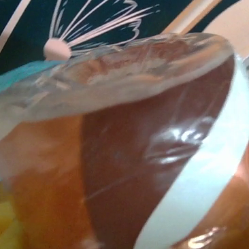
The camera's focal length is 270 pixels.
* **the brown bottle at pixel x=141, y=164 left/right from fingers:** Left 0.004 m
